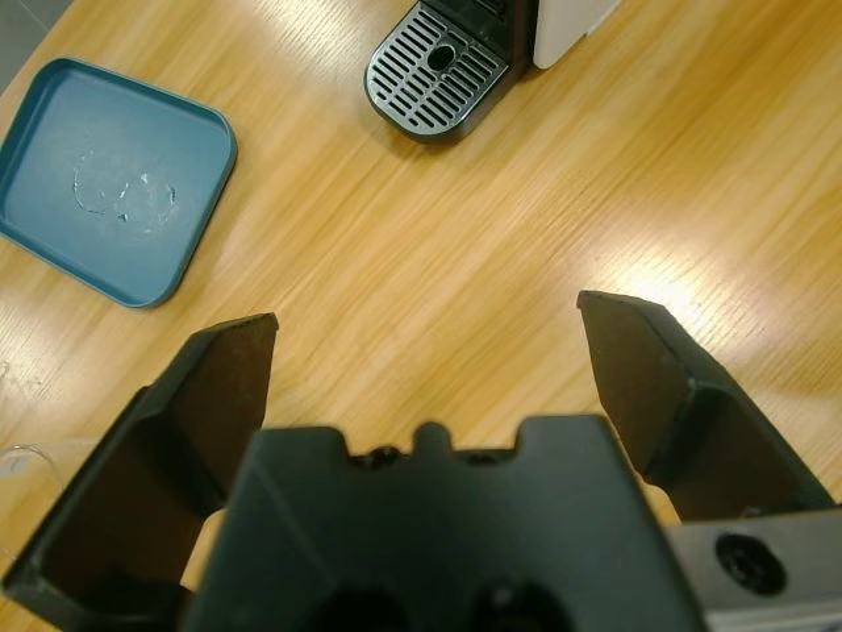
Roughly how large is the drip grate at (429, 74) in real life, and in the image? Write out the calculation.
Real size ~ 7.4 cm
Endpoints: (392, 119), (464, 33)
Size in pixels = sqrt((464 - 392)**2 + (119 - 33)**2) = 112 px
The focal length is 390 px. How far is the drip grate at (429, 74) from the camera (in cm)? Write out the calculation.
Distance = focal length * real size / size in pixels = 390 * 7.4 / 112 = 25.8 cm
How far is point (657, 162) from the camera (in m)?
0.258
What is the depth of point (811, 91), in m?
0.243
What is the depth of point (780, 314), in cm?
24.0
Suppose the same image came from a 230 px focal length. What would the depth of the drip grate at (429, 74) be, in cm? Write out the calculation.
Distance = focal length * real size / size in pixels = 230 * 7.4 / 112 = 15.2 cm
